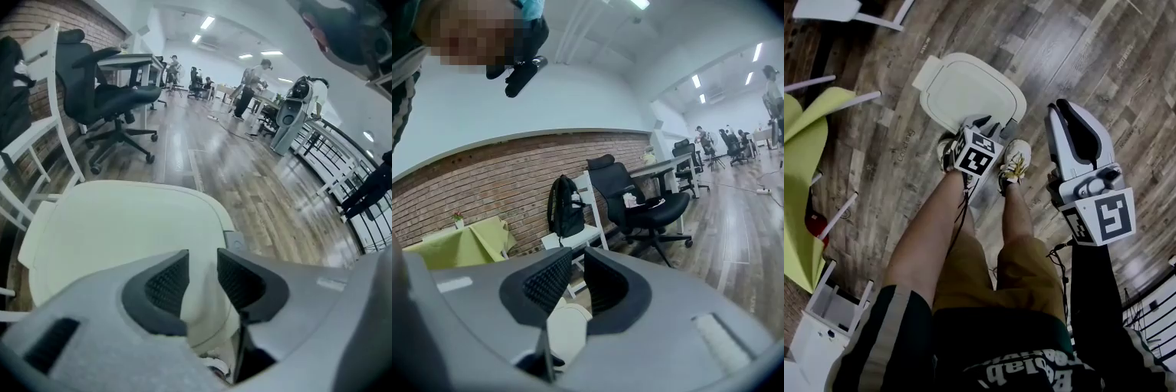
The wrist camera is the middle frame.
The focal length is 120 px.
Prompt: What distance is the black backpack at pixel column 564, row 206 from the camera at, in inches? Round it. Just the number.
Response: 35

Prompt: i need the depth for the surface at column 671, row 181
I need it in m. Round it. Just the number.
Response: 0.95

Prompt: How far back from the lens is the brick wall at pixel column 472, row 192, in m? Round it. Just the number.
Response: 0.75

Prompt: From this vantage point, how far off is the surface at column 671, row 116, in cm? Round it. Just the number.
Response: 323

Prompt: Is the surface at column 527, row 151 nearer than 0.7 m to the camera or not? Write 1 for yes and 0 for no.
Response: 0

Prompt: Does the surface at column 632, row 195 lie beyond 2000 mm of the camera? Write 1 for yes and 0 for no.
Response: 0

